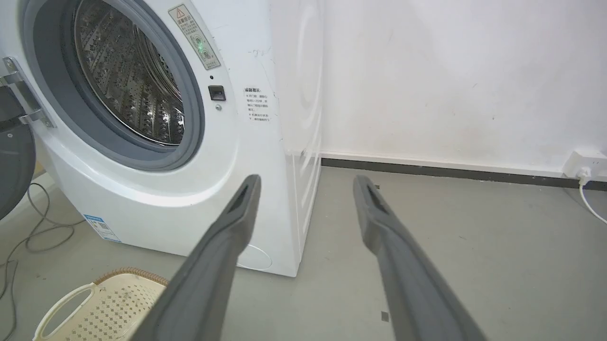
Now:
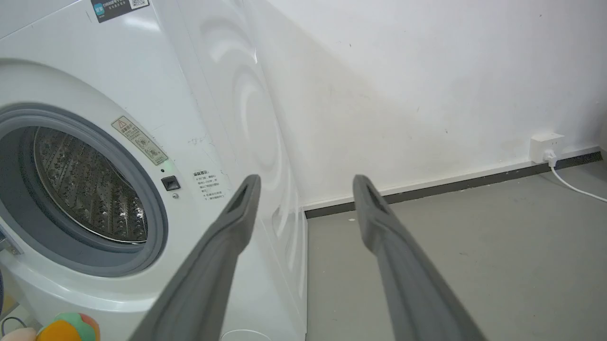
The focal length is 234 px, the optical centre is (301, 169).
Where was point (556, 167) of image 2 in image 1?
[585, 187]
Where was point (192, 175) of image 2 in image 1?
[243, 90]
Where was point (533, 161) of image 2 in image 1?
[564, 173]
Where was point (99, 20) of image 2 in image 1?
out of view
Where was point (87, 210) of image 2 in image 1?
[116, 101]
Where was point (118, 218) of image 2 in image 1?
[145, 116]
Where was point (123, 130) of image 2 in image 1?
[179, 22]
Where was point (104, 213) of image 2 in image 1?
[133, 108]
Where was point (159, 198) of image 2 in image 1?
[201, 106]
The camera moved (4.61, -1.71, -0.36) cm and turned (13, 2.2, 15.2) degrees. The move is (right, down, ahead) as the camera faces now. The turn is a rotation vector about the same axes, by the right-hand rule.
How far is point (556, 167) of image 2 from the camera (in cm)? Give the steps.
In image 1: (585, 187)
Lens distortion: too large to triangulate
Estimated depth ≈ 80.7 cm
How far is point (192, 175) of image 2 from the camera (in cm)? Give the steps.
In image 1: (243, 90)
Lens distortion: small
Without the rotation = (243, 90) rotated by (-13, -2.2, -15.2) degrees = (225, 163)
Shift in x = 225 - 192 = 33 px
Pixels from centre = 225 - 301 = -76 px
Depth = (focal length × move right - pixels from centre × move ahead) / shift = (234 × 4.61 - (-76) × (-0.36)) / 33 = (1078.74 - 27.36) / 33 = 1051.38 / 33 = 31.9 cm
